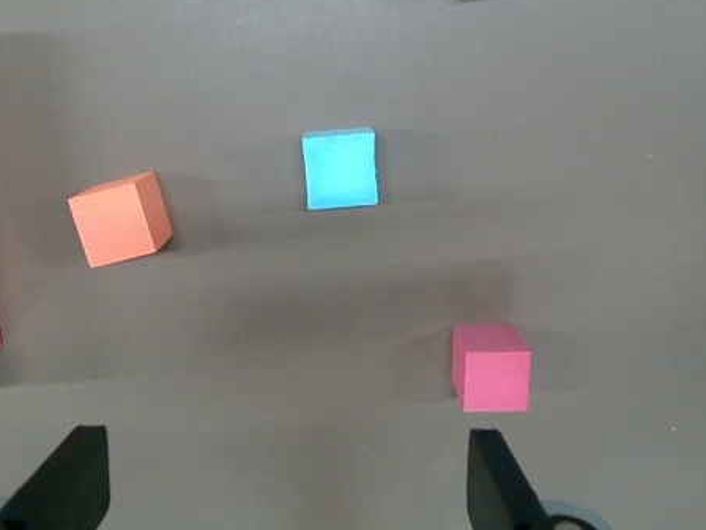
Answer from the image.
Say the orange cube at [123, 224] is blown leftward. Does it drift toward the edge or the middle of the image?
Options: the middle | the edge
the edge
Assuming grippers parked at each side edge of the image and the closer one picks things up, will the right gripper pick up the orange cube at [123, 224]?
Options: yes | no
no
